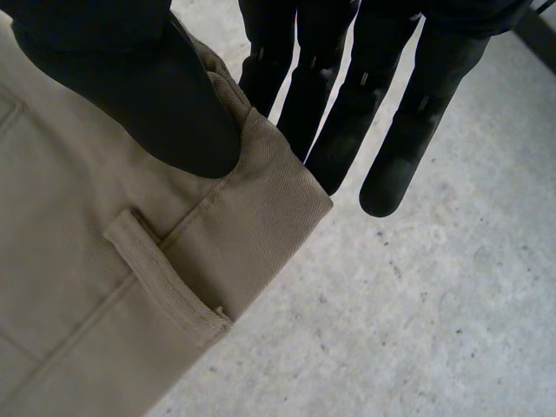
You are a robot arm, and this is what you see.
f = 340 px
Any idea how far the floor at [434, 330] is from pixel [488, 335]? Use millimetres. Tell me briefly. approx 136 mm
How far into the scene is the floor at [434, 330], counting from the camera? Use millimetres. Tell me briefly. 659 mm or so.
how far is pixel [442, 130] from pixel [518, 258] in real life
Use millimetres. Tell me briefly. Somewhere around 349 mm.
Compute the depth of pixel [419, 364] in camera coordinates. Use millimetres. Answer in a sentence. I'd say 627 mm.
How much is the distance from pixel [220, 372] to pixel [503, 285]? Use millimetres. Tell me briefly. 636 mm
